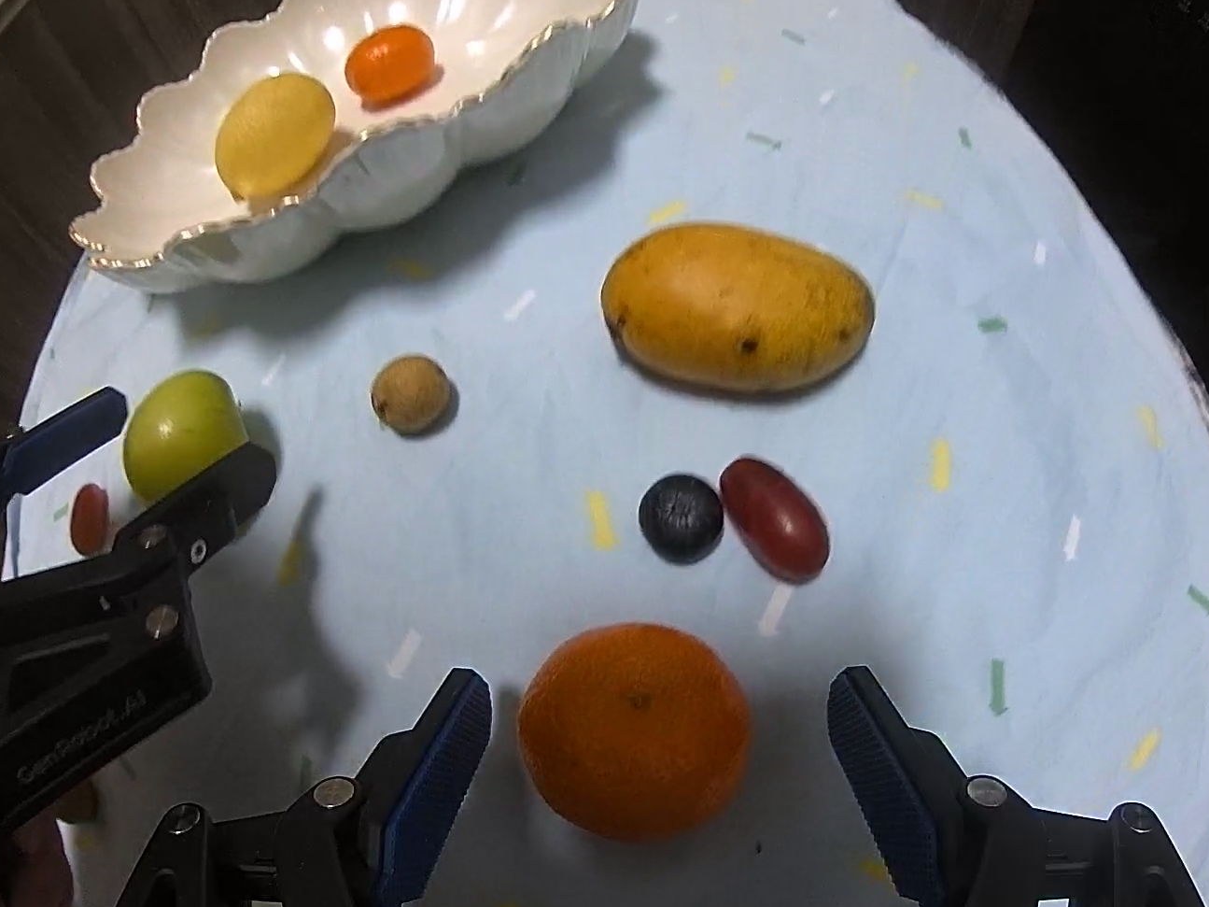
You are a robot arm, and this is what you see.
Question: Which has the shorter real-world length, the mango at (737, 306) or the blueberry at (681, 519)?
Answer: blueberry

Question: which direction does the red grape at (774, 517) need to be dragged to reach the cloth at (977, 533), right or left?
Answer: right

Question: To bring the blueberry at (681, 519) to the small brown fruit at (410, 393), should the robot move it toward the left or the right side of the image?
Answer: left

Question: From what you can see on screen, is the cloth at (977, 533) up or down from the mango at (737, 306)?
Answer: down

